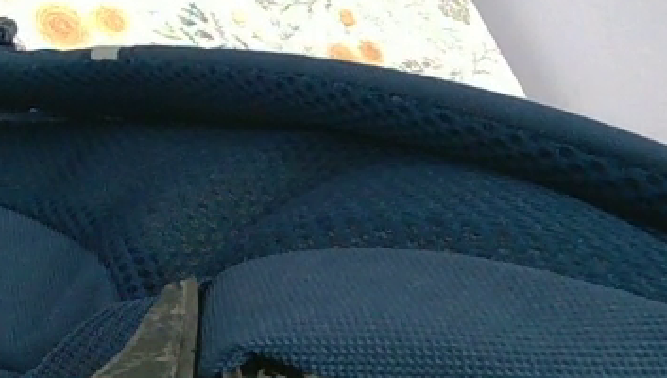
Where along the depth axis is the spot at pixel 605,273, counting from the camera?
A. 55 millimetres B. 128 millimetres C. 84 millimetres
B. 128 millimetres
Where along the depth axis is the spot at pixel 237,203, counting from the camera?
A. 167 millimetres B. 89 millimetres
A. 167 millimetres
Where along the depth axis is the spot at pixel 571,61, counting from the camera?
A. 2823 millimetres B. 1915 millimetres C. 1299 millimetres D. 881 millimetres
D. 881 millimetres
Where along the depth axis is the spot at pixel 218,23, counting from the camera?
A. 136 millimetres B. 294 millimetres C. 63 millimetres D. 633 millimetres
D. 633 millimetres
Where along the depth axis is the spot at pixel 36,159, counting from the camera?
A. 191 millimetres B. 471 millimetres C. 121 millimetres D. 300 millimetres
A. 191 millimetres
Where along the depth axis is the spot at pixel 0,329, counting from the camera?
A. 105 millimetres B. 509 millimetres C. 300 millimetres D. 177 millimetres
D. 177 millimetres
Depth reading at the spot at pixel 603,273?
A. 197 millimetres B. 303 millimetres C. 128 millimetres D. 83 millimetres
C. 128 millimetres
